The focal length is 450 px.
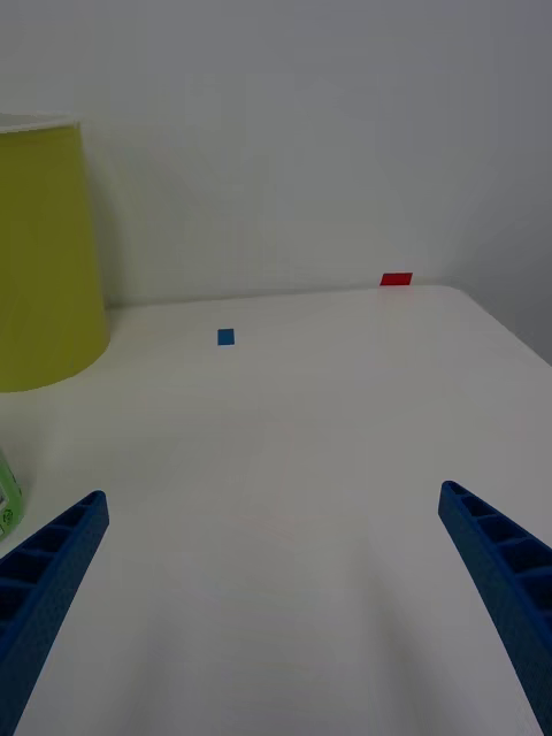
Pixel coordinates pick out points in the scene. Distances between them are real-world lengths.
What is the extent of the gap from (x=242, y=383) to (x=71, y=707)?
0.941 feet

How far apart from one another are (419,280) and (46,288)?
48.1cm

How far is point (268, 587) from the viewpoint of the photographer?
271 mm

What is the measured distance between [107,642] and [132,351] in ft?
1.055

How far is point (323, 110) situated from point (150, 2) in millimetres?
200

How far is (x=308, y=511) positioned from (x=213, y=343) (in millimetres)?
257

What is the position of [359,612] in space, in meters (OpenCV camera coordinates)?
(0.050, 0.138, 0.257)

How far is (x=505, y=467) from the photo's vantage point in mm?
349

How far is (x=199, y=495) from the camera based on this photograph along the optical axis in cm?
33.1

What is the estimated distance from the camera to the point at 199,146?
508mm

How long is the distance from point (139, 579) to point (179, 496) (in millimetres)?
67

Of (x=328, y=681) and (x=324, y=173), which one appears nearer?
(x=328, y=681)

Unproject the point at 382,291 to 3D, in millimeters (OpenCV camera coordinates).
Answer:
(156, -112, 634)

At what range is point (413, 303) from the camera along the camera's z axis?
603mm

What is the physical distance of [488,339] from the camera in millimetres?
517

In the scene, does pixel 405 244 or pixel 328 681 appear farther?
pixel 405 244

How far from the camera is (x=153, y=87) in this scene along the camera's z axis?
1.538 feet

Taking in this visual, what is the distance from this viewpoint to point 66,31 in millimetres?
433

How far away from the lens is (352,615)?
25.5 cm

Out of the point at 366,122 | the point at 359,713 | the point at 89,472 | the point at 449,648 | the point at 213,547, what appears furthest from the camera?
the point at 366,122

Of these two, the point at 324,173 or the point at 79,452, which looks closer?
the point at 79,452

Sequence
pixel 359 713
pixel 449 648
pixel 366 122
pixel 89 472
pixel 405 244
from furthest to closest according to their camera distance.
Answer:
1. pixel 405 244
2. pixel 366 122
3. pixel 89 472
4. pixel 449 648
5. pixel 359 713

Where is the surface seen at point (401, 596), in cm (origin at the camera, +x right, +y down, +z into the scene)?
(7.7, 13.3, 26.5)
